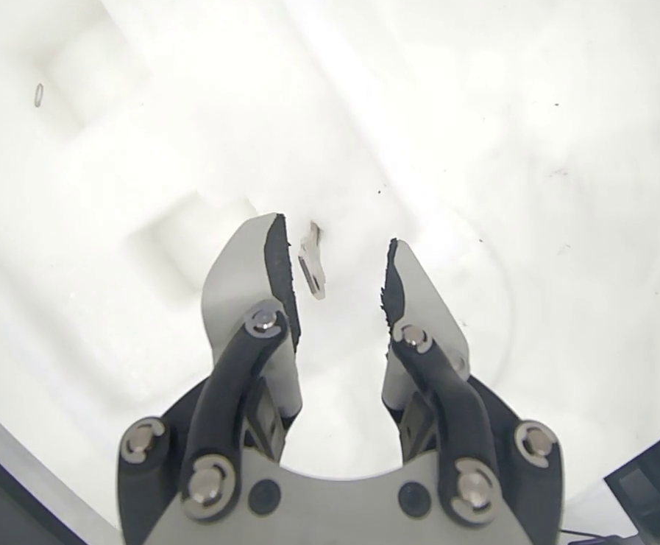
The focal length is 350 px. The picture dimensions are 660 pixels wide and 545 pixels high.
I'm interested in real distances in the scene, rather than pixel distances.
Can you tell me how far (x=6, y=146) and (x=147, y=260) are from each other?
0.087 m

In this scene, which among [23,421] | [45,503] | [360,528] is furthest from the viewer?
[45,503]

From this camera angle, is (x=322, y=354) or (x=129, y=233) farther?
(x=322, y=354)

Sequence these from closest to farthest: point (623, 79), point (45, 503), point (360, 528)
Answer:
point (360, 528) → point (623, 79) → point (45, 503)

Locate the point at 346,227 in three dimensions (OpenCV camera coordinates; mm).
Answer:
(9, -24, 187)

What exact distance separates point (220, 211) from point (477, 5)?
0.167 metres

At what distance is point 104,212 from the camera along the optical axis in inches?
6.89

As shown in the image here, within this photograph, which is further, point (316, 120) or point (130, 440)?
point (316, 120)

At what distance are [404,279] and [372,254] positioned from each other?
0.081 metres

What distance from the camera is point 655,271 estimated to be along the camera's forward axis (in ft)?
0.638

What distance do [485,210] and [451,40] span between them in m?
0.089

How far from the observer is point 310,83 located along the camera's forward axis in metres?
0.166

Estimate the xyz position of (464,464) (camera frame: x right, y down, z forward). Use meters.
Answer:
(0.026, 0.037, 0.069)

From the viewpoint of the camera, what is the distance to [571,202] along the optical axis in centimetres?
18.6

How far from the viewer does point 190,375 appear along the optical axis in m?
0.199

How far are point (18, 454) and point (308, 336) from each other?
0.252 m

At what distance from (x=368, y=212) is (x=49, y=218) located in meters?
0.163

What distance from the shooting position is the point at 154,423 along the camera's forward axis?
0.273ft

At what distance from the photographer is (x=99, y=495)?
0.247 m

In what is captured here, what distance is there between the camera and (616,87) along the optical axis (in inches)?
6.63

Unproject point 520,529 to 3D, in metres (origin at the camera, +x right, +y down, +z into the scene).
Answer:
(0.035, 0.047, 0.063)

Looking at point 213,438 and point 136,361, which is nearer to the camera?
point 213,438

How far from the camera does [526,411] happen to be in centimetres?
22.2
